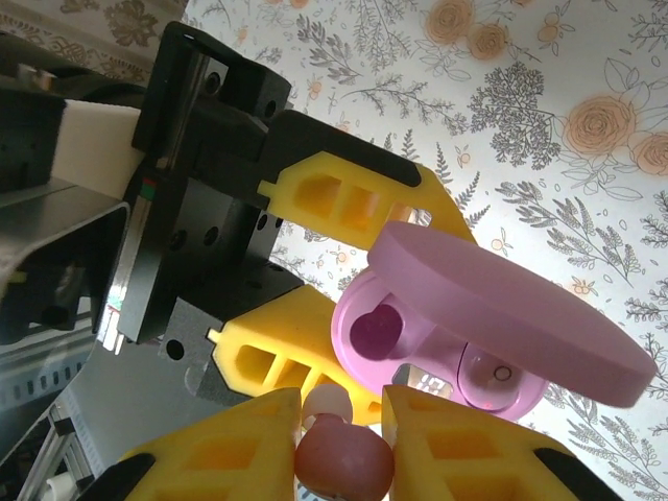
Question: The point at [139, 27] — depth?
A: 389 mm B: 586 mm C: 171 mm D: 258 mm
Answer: B

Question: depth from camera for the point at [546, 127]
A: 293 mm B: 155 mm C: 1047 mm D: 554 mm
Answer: A

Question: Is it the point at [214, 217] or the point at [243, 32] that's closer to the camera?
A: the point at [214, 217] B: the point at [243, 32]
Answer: A

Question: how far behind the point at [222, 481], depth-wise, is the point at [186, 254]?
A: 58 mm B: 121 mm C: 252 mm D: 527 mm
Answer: A

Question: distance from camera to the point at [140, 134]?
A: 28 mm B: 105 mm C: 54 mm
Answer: B

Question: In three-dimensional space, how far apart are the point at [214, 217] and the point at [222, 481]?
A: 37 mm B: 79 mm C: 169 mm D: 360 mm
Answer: B

